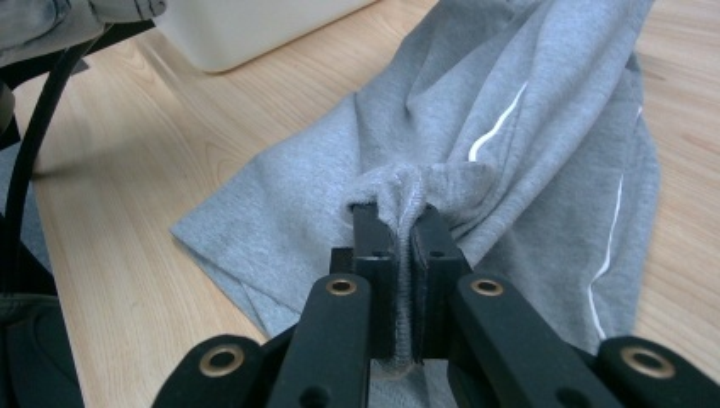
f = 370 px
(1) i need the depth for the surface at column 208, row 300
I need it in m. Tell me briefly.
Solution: Depth: 0.208 m.
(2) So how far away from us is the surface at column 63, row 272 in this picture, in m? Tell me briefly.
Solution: Depth: 0.235 m.
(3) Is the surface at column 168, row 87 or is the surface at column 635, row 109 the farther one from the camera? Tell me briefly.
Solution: The surface at column 168, row 87 is further.
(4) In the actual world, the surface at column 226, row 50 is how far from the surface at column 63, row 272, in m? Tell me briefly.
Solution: Roughly 0.232 m in a straight line.
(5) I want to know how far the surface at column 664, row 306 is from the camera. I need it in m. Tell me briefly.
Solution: That's 0.171 m.
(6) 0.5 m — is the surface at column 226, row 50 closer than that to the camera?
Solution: Yes
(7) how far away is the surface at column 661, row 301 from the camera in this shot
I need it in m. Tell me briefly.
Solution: About 0.173 m from the camera.
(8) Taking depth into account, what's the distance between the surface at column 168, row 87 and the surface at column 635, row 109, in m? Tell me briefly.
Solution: Approximately 0.397 m.
